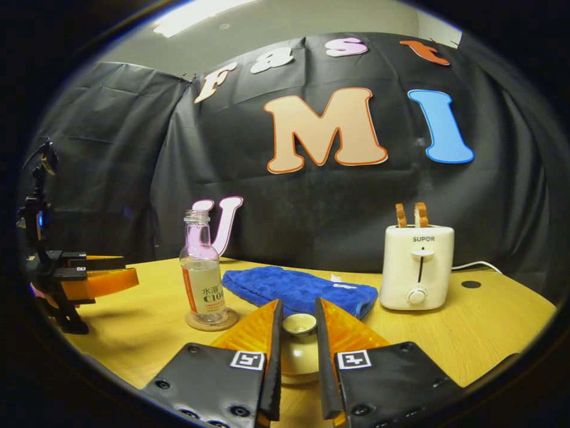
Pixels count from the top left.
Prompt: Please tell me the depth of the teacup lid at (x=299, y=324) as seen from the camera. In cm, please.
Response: Around 10.8 centimetres.

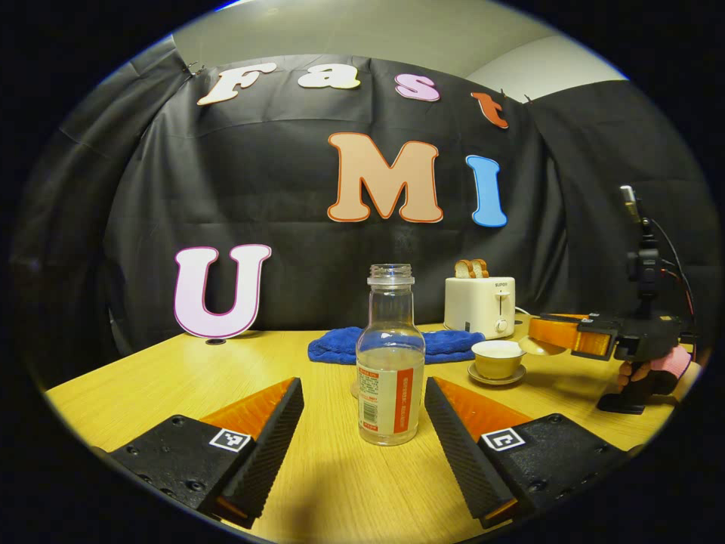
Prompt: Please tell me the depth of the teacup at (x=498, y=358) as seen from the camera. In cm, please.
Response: Around 25.9 centimetres.

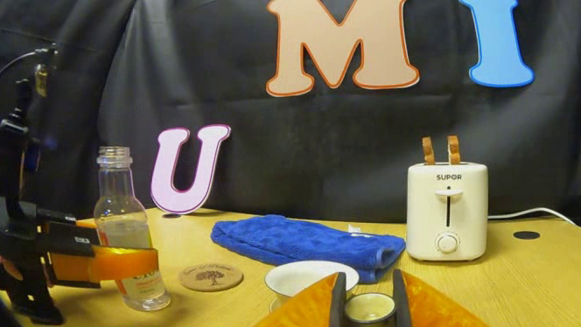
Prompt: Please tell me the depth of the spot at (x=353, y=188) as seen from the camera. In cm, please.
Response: Around 71.2 centimetres.

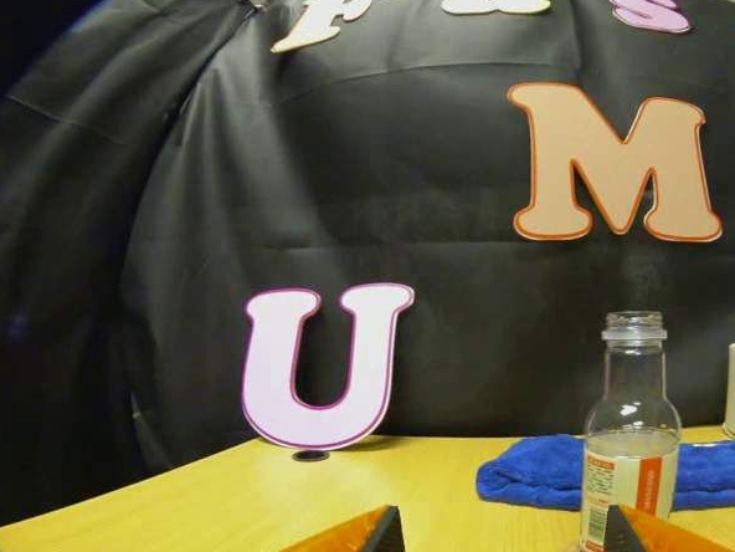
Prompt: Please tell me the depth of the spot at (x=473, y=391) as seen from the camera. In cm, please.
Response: Around 55.5 centimetres.

